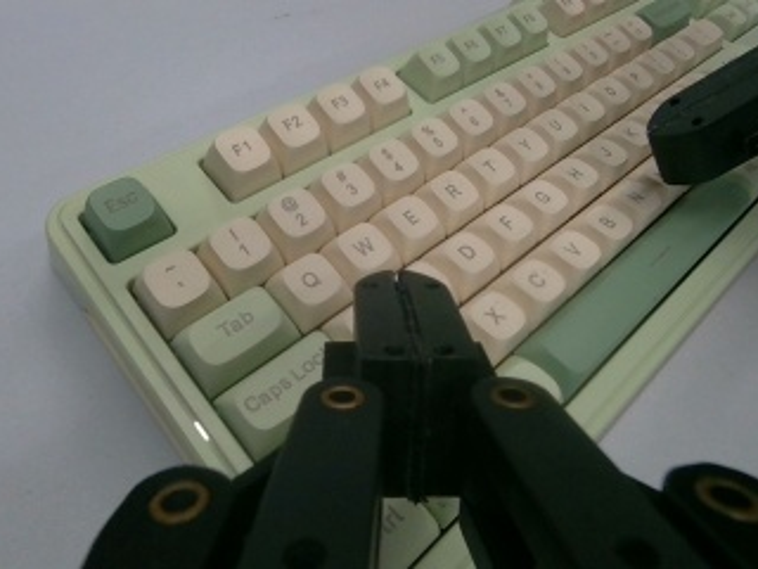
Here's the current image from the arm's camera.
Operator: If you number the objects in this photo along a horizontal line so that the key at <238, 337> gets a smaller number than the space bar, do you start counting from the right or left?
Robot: left
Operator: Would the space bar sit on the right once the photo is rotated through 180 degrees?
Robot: no
